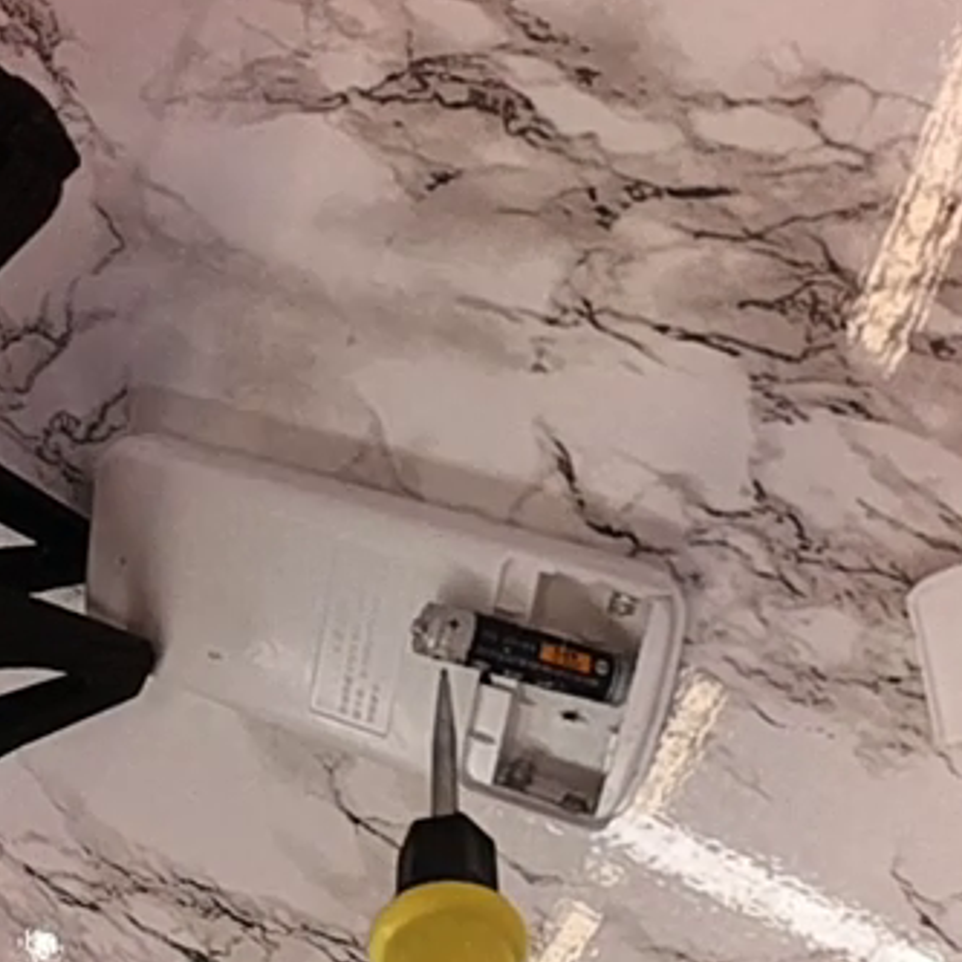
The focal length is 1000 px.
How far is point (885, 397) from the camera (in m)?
0.168
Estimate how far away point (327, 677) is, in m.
0.202
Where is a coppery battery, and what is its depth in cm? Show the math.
Pixel: (492, 642)
Endpoints: (414, 624), (629, 681)
Size in the image = sqrt((629 - 414)**2 + (681 - 624)**2) = 222 px
Actual size ~ 4.2 cm
Distance from the camera = focal length * actual size / size in the image = 1000 * 4.2 / 222 = 18.9 cm
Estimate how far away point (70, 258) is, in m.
0.231
